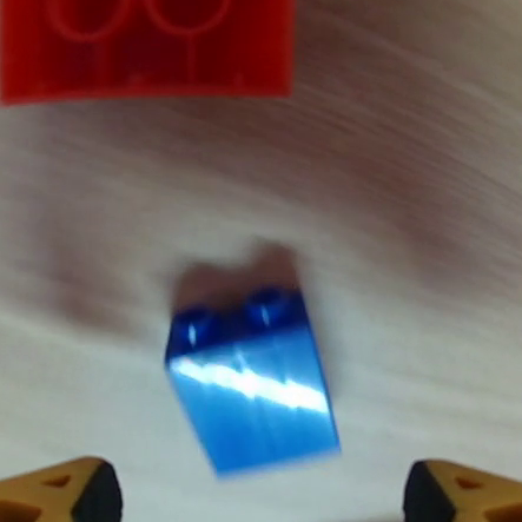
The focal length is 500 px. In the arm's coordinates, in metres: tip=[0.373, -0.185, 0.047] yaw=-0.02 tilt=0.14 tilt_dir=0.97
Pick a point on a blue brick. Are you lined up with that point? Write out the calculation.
Blue brick: pixel (246, 372)
Going straight down, the gripper lands at: (262, 430)
Error right in the image ≈ -0.003 m
Error up in the image ≈ 0.016 m
Image right, in the arm's axes = (cos(yaw), sin(yaw)) = (cos(-0.02), sin(-0.02)) = (1.000, -0.020)
Image up, in the arm's axes = (-sin(yaw), cos(yaw)) = (0.020, 1.000)
Move = error right * image right + error up * image up = -0.003 * (1.000, -0.020) + 0.016 * (0.020, 1.000) = (-0.003, 0.016) m
Goal = tip + move = (0.373, -0.185) + (-0.003, 0.016) = (0.370, -0.169) m
Distance to move = sqrt((-0.003)^2 + 0.016^2) = 0.016 m
Lined up (within 0.02 m)? 0.016 < 0.02, so yes
